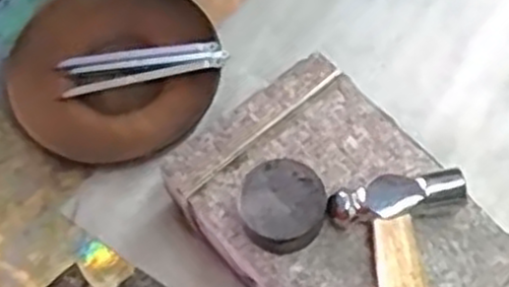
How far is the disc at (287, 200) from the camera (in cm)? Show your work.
Endpoints: (280, 158), (280, 254)
Physical size ≈ 4.3 cm
Apparent size = 254 - 158 = 96 px
Focal length ≈ 790 px
Distance from the camera = focal length × physical size / apparent size = 790 × 4.3 / 96 = 35.4 cm
